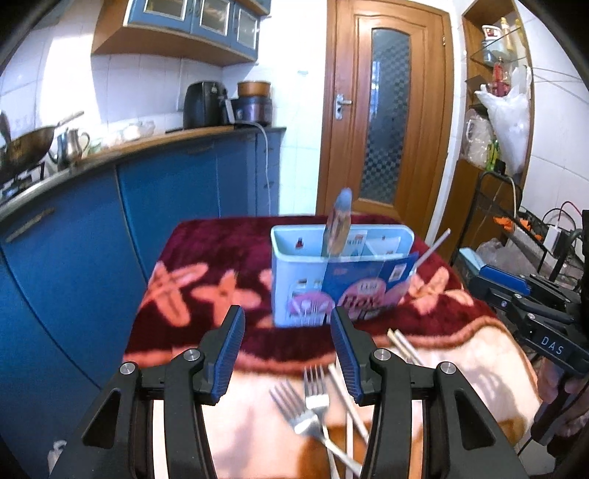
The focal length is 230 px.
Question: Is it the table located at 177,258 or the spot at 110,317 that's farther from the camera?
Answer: The spot at 110,317 is farther.

